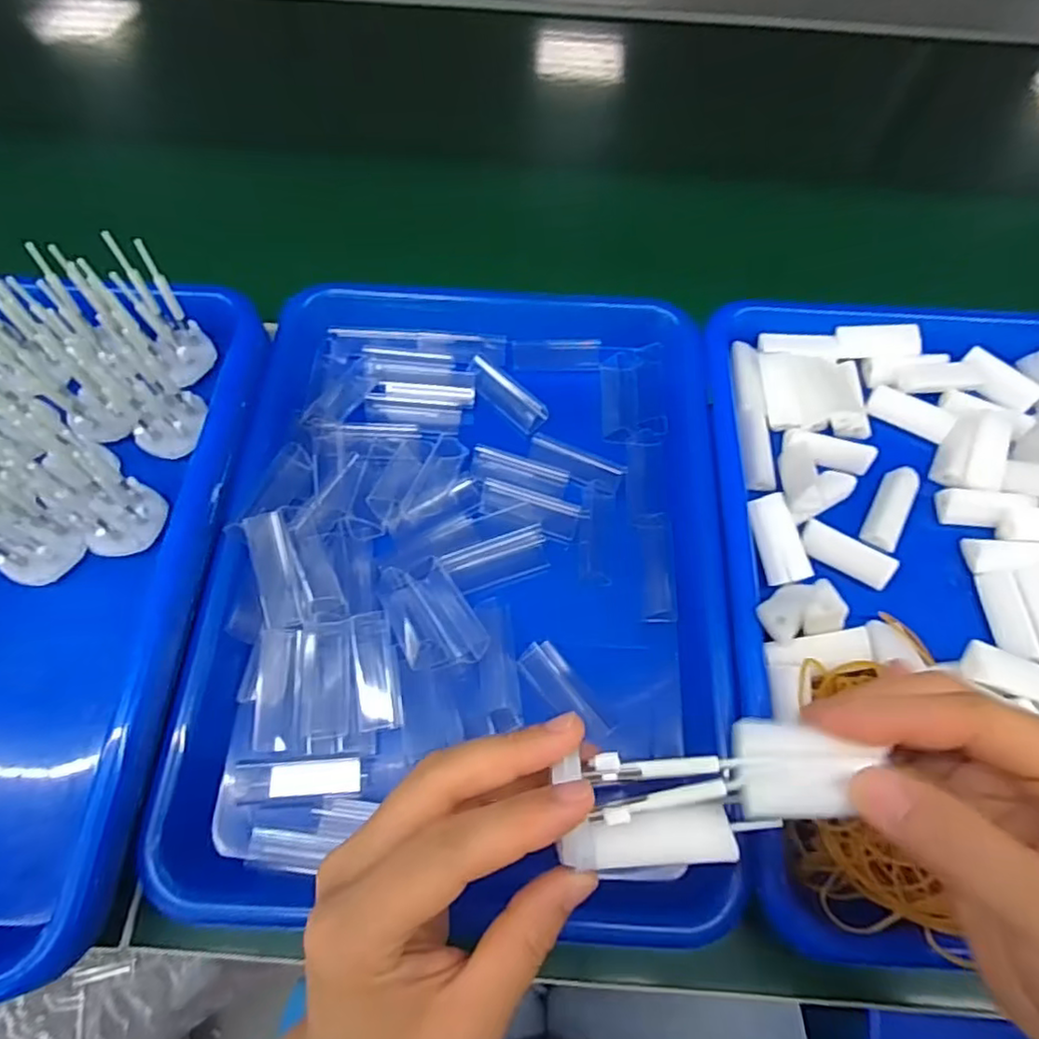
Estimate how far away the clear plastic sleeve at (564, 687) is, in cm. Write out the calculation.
Opposite edges: (528, 646), (605, 746)
True size: about 6.0 cm
Size in the image = sqrt((605 - 528)^2 + (746 - 646)^2) = 126 px
Focal length: about 640 px
Depth = focal length * true size / size in the image = 640 * 6.0 / 126 = 30.5 cm
